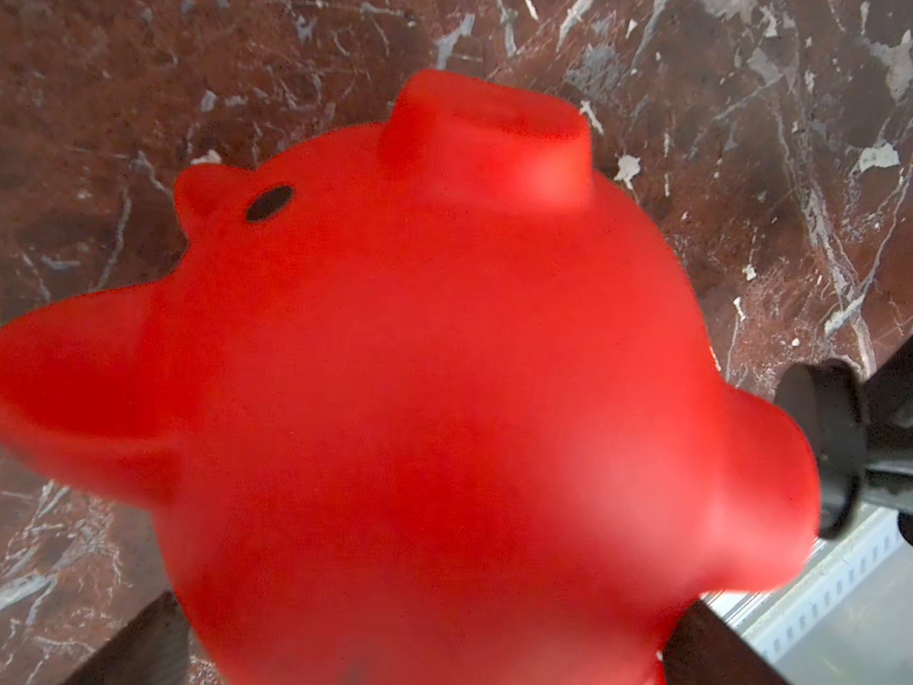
lateral move to align with the red piggy bank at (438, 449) ... 0.002 meters right.
